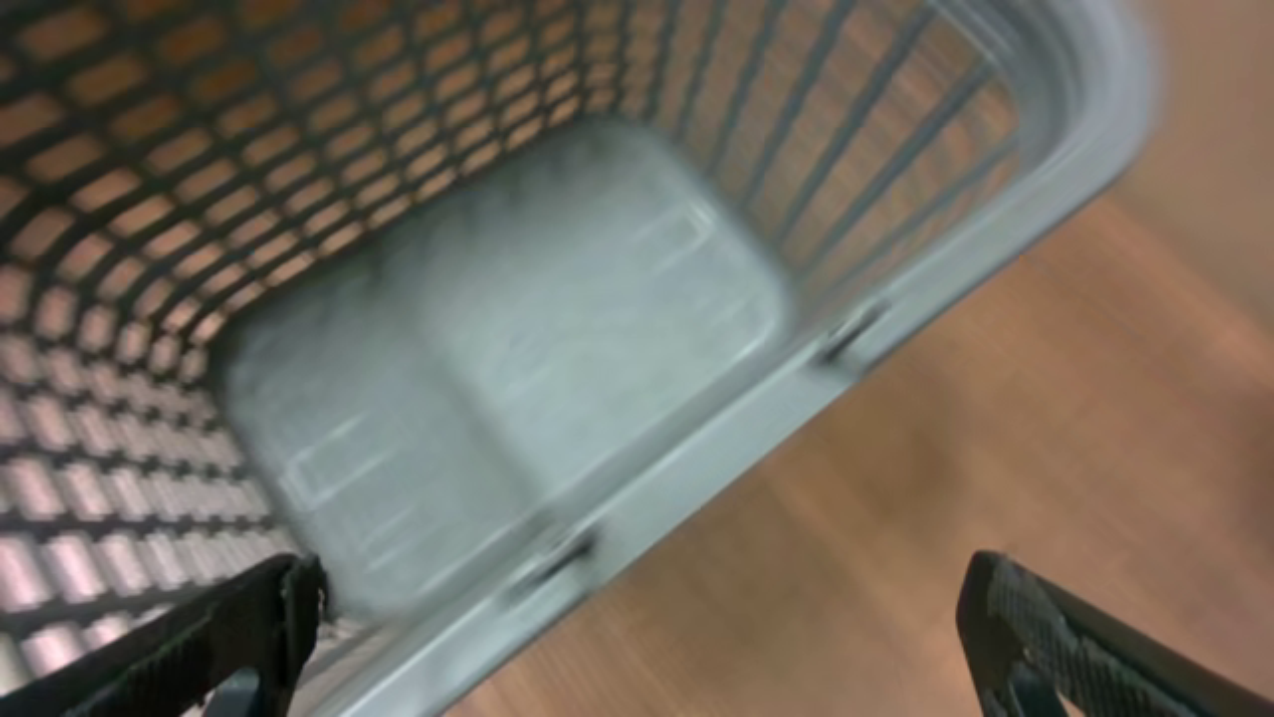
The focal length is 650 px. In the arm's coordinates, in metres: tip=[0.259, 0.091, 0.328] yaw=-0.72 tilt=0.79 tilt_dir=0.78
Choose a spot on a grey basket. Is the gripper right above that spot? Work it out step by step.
Grey basket: at (657, 200)
Spot straight below the gripper: (613, 584)
Gap right in the picture ≈ 0.035 m
Gap up in the picture ≈ 0.263 m
Picture right, in the arm's axes = (cos(yaw), sin(yaw)) = (cos(-0.72), sin(-0.72)) = (0.752, -0.659)
Picture up, in the arm's axes = (-sin(yaw), cos(yaw)) = (0.659, 0.752)
Move = gap right × picture right + gap up × picture up = 0.035 × (0.752, -0.659) + 0.263 × (0.659, 0.752) = (0.200, 0.175) m
New position = tip + move = (0.259, 0.091) + (0.200, 0.175) = (0.459, 0.266) m
Length of the move = √(0.200² + 0.175²) = 0.266 m
Lined up (within 0.02 m)? 0.266 ≥ 0.02, so no
